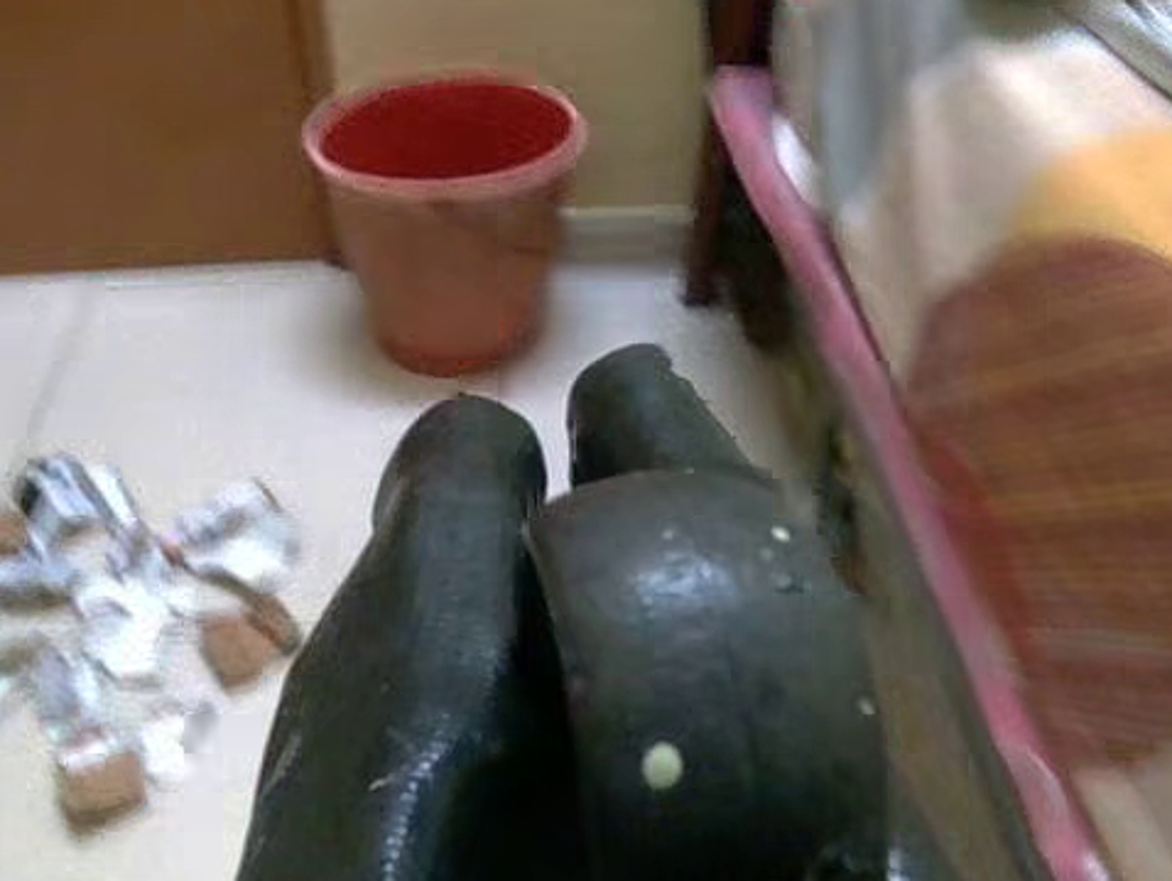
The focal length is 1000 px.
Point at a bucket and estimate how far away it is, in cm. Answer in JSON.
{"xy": [445, 207], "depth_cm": 102.0}
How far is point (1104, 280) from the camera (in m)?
0.50
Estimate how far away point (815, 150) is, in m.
0.85
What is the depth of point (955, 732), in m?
0.62
